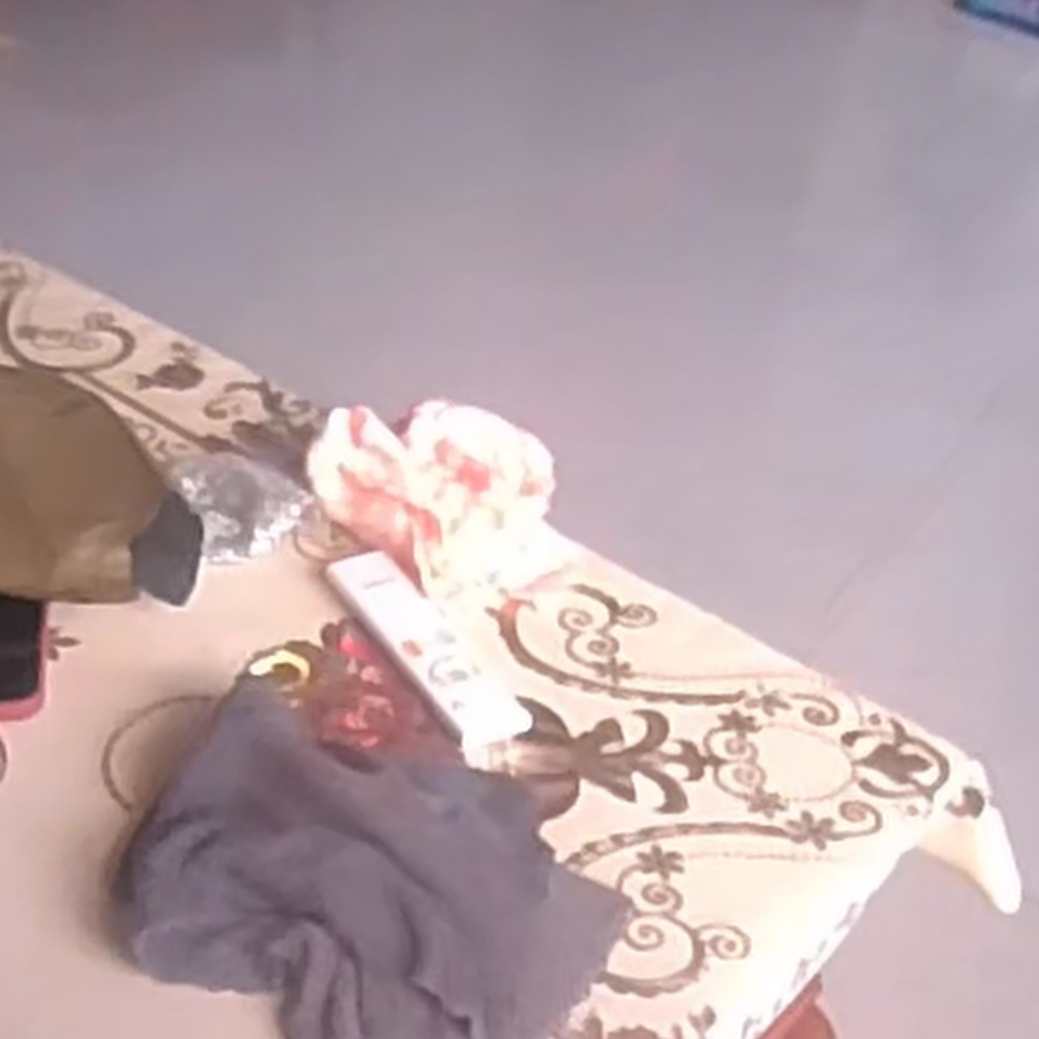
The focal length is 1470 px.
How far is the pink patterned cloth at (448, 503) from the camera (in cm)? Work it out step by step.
Edge pixels: (305, 480), (555, 480)
Physical span ~ 13.2 cm
Span in pixels = 555 - 305 = 250 px
Depth = focal length * physical span / span in pixels = 1470 * 13.2 / 250 = 77.6 cm
